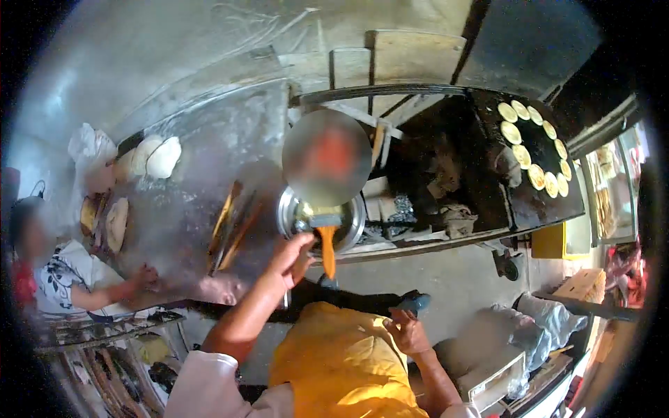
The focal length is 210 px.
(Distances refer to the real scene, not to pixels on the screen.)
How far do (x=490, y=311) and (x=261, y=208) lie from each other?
5.007 ft

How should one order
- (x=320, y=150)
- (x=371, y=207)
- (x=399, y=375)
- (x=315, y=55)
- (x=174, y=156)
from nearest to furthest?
(x=399, y=375)
(x=315, y=55)
(x=174, y=156)
(x=320, y=150)
(x=371, y=207)

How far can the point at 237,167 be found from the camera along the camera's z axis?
24.83 inches

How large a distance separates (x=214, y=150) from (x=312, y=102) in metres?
0.41

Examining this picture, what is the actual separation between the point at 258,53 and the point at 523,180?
1.01 metres

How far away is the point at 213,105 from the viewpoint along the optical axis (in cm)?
69.9

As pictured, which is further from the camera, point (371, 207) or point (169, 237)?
point (371, 207)

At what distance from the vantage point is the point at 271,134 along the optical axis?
2.082 feet

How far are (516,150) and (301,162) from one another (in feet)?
3.14

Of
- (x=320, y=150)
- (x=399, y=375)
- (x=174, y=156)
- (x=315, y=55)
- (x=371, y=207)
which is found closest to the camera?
(x=399, y=375)

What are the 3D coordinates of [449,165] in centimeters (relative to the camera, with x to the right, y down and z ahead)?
(59.3, -23.0, 91.5)

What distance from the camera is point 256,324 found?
350 millimetres

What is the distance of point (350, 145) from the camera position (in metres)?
1.05

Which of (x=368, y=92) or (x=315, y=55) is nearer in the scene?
(x=315, y=55)

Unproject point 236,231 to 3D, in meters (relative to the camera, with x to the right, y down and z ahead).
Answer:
(-0.268, 0.055, 0.578)

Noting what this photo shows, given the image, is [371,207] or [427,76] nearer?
[427,76]

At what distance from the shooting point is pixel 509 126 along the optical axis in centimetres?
54.8

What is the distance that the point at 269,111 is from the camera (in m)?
0.65

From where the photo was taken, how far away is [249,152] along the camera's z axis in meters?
0.63

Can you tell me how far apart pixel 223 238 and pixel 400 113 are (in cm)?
84.2

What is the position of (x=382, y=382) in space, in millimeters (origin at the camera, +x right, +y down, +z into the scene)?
(91, 288, 270)

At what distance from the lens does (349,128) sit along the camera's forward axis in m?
1.01

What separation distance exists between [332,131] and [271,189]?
560 mm
